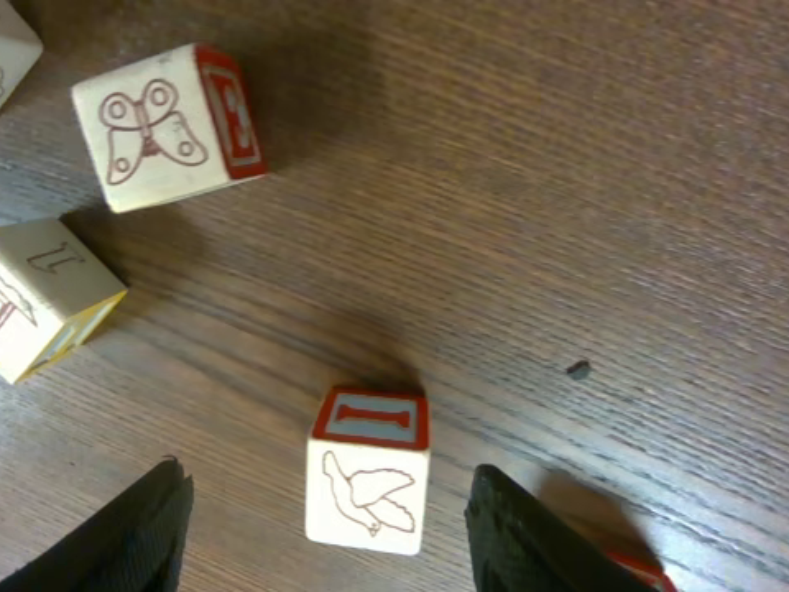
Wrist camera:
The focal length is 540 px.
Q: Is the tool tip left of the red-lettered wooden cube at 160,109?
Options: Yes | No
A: No
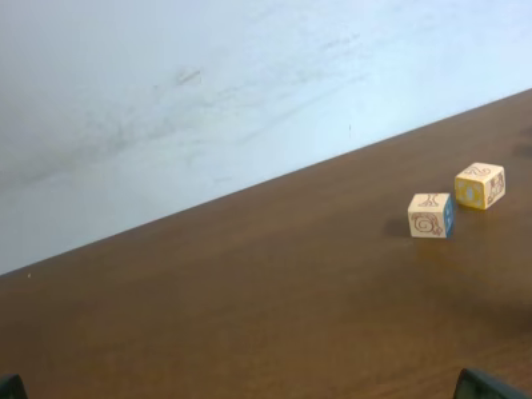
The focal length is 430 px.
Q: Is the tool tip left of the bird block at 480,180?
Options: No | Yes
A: Yes
